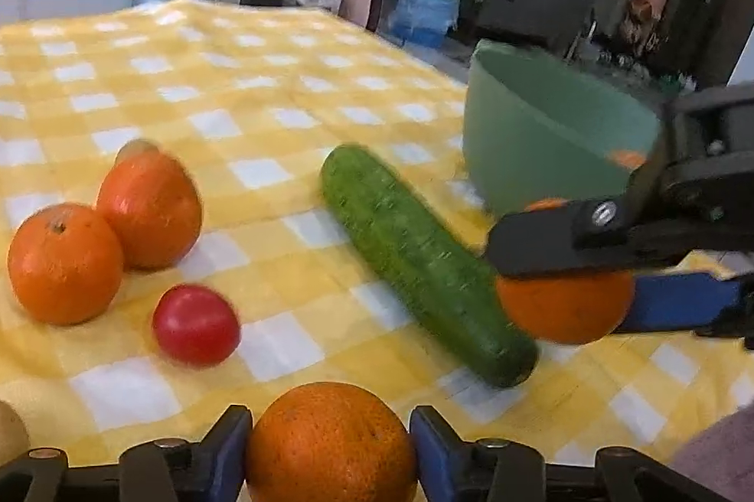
Prompt: Is the 0.05 m opening of the gripper too small for the red tomato at [195, 324]? Answer in JSON.
Response: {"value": false}

Prompt: Please say whether the cucumber appears left or right of the red tomato at [195, 324] in the photo. Answer in JSON.
Response: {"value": "right"}

Prompt: Direction check: does moving the green bowl at [549, 141] to the red tomato at [195, 324] mean going left or right in the image? Answer in JSON.
Response: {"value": "left"}

